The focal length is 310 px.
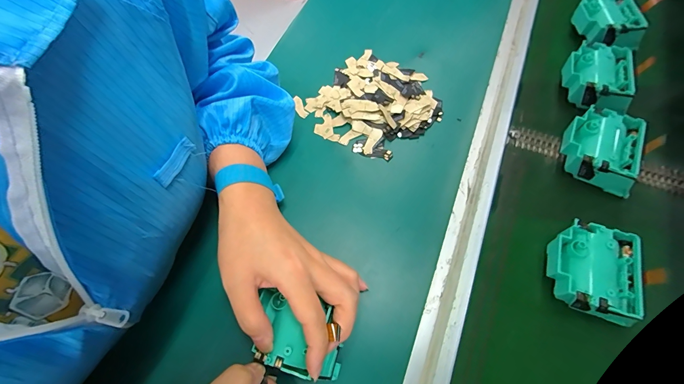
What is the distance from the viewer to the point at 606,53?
0.380 metres

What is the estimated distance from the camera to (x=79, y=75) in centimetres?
17.6

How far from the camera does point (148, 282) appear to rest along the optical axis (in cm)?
23.7

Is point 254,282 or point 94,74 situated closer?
point 94,74

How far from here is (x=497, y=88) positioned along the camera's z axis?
402 millimetres

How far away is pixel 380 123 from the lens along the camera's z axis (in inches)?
14.72

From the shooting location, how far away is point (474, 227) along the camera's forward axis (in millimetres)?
325

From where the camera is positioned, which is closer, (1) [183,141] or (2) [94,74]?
(2) [94,74]

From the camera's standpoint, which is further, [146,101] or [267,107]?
[267,107]

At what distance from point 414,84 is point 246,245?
0.297m

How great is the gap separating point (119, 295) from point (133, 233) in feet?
0.144

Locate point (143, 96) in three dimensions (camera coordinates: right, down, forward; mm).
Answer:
(-133, -64, 207)

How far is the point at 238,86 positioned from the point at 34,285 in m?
0.214

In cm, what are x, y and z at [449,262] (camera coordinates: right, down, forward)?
(10.8, 7.1, 31.0)

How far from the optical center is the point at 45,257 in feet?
0.532

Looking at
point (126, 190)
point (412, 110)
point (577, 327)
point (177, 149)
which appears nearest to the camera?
point (126, 190)

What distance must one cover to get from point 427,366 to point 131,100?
309 millimetres

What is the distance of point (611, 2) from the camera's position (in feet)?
1.386

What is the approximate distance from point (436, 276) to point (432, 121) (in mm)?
189

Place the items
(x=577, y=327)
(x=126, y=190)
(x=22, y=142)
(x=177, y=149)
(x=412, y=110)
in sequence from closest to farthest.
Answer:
1. (x=22, y=142)
2. (x=126, y=190)
3. (x=177, y=149)
4. (x=577, y=327)
5. (x=412, y=110)

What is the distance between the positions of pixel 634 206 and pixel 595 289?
0.141 m

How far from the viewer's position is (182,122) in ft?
0.766

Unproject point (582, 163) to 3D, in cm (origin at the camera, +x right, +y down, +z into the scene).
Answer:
(24.9, -2.9, 32.1)
